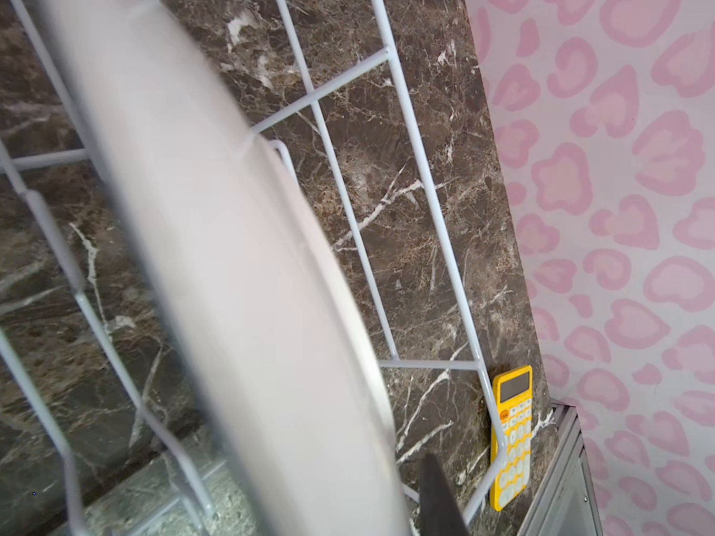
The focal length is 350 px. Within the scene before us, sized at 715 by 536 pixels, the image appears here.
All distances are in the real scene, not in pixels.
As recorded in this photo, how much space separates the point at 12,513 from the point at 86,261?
0.099 m

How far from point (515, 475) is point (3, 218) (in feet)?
1.548

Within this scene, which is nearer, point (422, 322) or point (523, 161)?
point (422, 322)

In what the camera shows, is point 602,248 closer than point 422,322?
No

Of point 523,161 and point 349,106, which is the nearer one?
point 349,106

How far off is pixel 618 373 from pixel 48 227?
634mm

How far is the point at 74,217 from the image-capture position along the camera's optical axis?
178 millimetres

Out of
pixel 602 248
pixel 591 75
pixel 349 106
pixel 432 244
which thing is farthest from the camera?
pixel 602 248

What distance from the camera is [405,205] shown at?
0.315 m

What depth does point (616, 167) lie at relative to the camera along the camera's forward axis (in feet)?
1.330

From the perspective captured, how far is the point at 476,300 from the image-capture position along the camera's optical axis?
38.2 centimetres

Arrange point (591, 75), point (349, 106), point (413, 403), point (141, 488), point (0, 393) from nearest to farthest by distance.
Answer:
1. point (0, 393)
2. point (141, 488)
3. point (349, 106)
4. point (413, 403)
5. point (591, 75)

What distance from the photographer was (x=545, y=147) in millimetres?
456

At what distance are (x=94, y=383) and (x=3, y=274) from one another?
55mm

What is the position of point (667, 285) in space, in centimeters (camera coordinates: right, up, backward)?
(39.6, -2.1, -40.7)

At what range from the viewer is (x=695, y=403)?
1.396 feet

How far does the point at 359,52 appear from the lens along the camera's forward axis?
0.957 ft

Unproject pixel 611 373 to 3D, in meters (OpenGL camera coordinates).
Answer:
(0.388, -0.151, -0.494)

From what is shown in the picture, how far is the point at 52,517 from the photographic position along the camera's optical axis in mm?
167

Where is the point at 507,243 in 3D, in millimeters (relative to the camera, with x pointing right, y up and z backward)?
(192, 29, -431)

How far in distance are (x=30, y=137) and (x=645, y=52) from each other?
514 millimetres

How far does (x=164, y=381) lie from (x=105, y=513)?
0.187ft

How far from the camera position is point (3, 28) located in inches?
6.59
